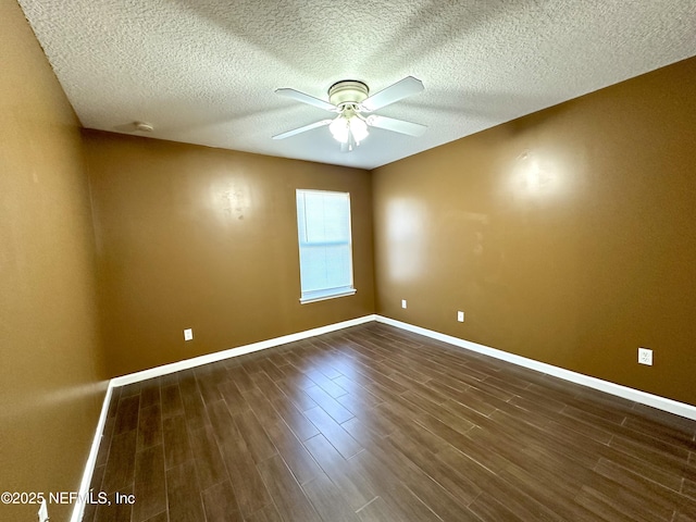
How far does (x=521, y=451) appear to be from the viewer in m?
1.73

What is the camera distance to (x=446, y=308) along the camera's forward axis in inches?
141

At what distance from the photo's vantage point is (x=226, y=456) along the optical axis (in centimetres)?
178

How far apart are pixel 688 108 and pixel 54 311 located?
4.02m

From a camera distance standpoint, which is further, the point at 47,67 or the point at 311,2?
the point at 47,67

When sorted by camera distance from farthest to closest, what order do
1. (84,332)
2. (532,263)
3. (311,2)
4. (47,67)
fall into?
(532,263) > (84,332) > (47,67) > (311,2)

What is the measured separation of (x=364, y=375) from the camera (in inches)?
110

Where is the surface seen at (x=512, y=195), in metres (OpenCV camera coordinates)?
(1.71, -0.68, 2.87)

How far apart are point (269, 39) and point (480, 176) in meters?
2.52

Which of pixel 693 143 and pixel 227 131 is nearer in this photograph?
pixel 693 143

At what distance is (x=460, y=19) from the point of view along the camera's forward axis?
1453mm

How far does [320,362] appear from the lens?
3.12 m

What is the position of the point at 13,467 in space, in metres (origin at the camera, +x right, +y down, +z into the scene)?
(-1.07, 0.66, 0.88)

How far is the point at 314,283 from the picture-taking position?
409cm

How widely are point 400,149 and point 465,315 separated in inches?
88.8

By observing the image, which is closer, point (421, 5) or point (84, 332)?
point (421, 5)

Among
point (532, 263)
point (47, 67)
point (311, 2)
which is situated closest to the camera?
point (311, 2)

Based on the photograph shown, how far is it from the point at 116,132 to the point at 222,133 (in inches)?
38.5

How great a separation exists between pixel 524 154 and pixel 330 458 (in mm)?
3128

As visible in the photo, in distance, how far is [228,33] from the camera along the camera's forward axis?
1.48m

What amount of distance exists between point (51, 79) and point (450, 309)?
13.2 feet

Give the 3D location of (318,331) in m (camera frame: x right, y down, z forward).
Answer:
(-0.44, 1.04, 4.07)

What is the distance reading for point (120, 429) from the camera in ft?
6.92
